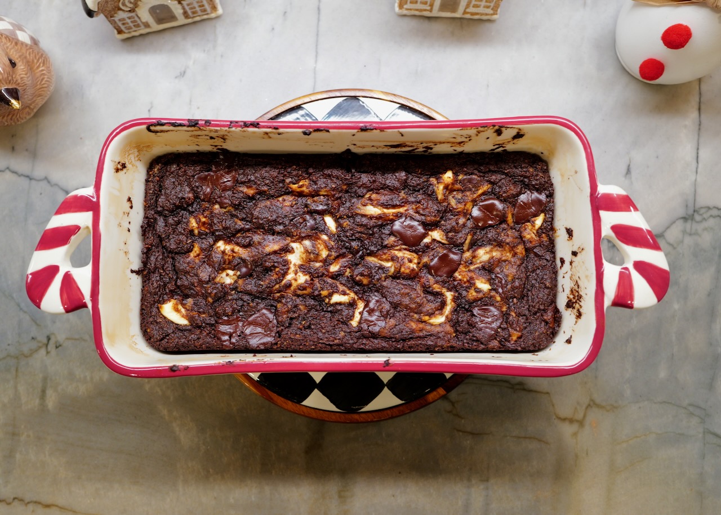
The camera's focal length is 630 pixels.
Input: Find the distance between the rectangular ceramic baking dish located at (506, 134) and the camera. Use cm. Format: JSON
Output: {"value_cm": 31.2}
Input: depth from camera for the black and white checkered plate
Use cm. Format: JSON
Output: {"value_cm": 34.2}
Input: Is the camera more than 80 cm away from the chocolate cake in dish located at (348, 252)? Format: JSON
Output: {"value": false}
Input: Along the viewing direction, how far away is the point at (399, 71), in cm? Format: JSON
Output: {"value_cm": 38.8}
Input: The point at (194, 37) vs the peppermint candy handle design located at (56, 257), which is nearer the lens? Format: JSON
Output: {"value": "peppermint candy handle design located at (56, 257)"}
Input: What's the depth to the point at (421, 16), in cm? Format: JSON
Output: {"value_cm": 39.2}
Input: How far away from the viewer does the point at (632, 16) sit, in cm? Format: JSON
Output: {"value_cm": 36.5}
